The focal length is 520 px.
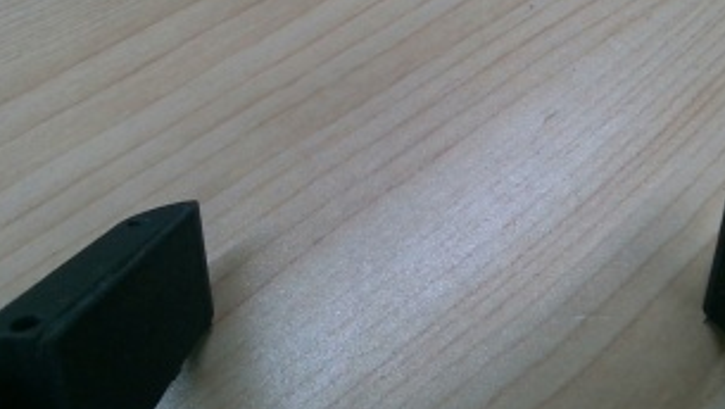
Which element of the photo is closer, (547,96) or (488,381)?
(488,381)

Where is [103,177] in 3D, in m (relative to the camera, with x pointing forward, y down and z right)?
(0.103, -0.005, -0.050)

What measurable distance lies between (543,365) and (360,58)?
2.81 inches

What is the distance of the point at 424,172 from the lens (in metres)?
0.098

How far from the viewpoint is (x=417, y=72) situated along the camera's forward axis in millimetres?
109

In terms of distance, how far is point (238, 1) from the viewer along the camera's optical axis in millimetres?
121

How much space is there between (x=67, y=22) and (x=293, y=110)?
0.196 feet

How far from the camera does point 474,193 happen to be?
0.096 m

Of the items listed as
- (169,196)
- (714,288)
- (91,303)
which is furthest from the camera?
(169,196)

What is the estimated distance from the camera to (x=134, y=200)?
100 mm

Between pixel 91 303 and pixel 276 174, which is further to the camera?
pixel 276 174

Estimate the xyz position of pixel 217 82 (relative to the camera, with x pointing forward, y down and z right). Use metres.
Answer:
(0.111, -0.026, -0.031)

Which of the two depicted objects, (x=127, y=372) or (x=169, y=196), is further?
(x=169, y=196)

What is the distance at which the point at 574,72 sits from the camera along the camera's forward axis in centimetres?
10.6

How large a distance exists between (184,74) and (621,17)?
0.098 metres

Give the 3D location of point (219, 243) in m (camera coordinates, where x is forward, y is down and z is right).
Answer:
(0.095, 0.007, -0.025)

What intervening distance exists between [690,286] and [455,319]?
0.041m

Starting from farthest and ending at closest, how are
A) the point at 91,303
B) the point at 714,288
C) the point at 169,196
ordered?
the point at 169,196 → the point at 714,288 → the point at 91,303

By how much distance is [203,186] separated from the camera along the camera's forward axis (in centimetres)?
10.0

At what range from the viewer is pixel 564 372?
0.265ft

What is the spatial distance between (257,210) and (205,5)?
0.056 metres

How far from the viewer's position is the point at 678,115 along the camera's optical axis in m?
0.100
